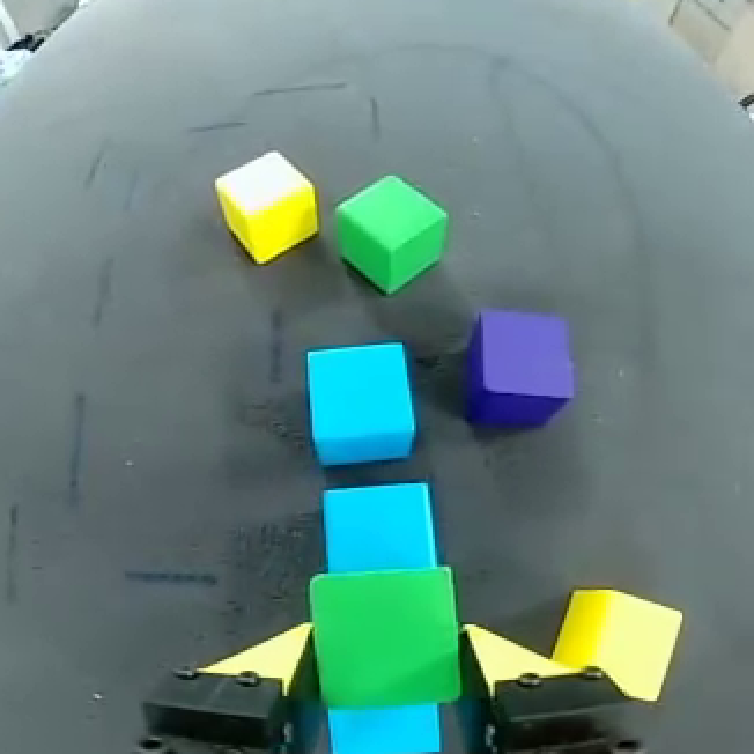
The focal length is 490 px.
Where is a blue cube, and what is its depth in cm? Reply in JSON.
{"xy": [361, 419], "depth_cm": 14.4}
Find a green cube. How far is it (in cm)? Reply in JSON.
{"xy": [382, 623], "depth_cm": 9.7}
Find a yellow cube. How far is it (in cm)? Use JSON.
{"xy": [269, 207], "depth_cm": 16.6}
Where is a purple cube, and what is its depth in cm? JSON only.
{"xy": [521, 373], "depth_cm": 15.0}
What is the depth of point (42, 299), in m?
0.185
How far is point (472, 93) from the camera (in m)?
0.236
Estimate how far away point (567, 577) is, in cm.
16.2
